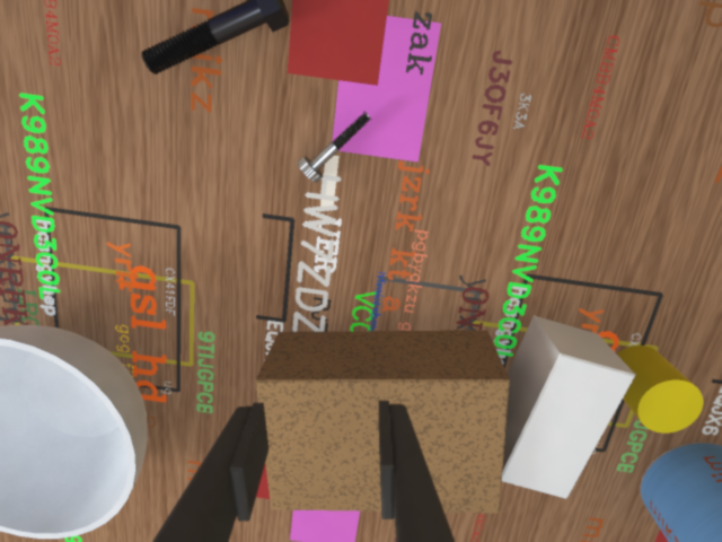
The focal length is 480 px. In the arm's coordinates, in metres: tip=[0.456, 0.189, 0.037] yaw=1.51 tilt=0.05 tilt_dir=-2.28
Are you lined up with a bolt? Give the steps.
Bolt: pixel (331, 149)
Spot straight below the gripper: (359, 240)
Error right in the picture: about -0.011 m
Error up in the picture: about 0.041 m
Picture right, in the arm's axes = (cos(yaw), sin(yaw)) = (cos(1.51), sin(1.51)) = (0.061, 0.998)
Picture up, in the arm's axes = (-sin(yaw), cos(yaw)) = (-0.998, 0.061)
Move = error right * picture right + error up * picture up = -0.011 * (0.061, 0.998) + 0.041 * (-0.998, 0.061) = (-0.042, -0.008) m
New position = tip + move = (0.456, 0.189) + (-0.042, -0.008) = (0.414, 0.181) m
Distance to move = sqrt((-0.042)^2 + (-0.008)^2) = 0.043 m
Lined up (within 0.02 m)? 0.043 >= 0.02, so no
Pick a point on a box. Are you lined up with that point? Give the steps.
Box: pixel (342, 417)
Spot straight below the gripper: (359, 240)
Error right in the picture: about -0.006 m
Error up in the picture: about -0.064 m
Picture right, in the arm's axes = (cos(yaw), sin(yaw)) = (cos(1.51), sin(1.51)) = (0.061, 0.998)
Picture up, in the arm's axes = (-sin(yaw), cos(yaw)) = (-0.998, 0.061)
Move = error right * picture right + error up * picture up = -0.006 * (0.061, 0.998) + (-0.064) * (-0.998, 0.061) = (0.064, -0.010) m
New position = tip + move = (0.456, 0.189) + (0.064, -0.010) = (0.520, 0.179) m
Distance to move = sqrt(0.064^2 + (-0.010)^2) = 0.065 m
Lined up (within 0.02 m)? 0.065 >= 0.02, so no
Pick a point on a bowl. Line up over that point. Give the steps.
Bowl: pixel (64, 433)
Spot straight below the gripper: (359, 240)
Error right in the picture: about -0.164 m
Error up in the picture: about -0.106 m
Picture right, in the arm's axes = (cos(yaw), sin(yaw)) = (cos(1.51), sin(1.51)) = (0.061, 0.998)
Picture up, in the arm's axes = (-sin(yaw), cos(yaw)) = (-0.998, 0.061)
Move = error right * picture right + error up * picture up = -0.164 * (0.061, 0.998) + (-0.106) * (-0.998, 0.061) = (0.096, -0.170) m
New position = tip + move = (0.456, 0.189) + (0.096, -0.170) = (0.552, 0.019) m
Distance to move = sqrt(0.096^2 + (-0.170)^2) = 0.195 m
Lined up before moving (within 0.02 m)? 0.195 >= 0.02, so no
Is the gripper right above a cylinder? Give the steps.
Cylinder: pixel (659, 391)
Spot straight below the gripper: (359, 240)
Error right in the picture: about 0.130 m
Error up in the picture: about -0.060 m
Picture right, in the arm's axes = (cos(yaw), sin(yaw)) = (cos(1.51), sin(1.51)) = (0.061, 0.998)
Picture up, in the arm's axes = (-sin(yaw), cos(yaw)) = (-0.998, 0.061)
Move = error right * picture right + error up * picture up = 0.130 * (0.061, 0.998) + (-0.060) * (-0.998, 0.061) = (0.068, 0.126) m
New position = tip + move = (0.456, 0.189) + (0.068, 0.126) = (0.524, 0.315) m
Distance to move = sqrt(0.068^2 + 0.126^2) = 0.143 m
Lined up (within 0.02 m)? 0.143 >= 0.02, so no
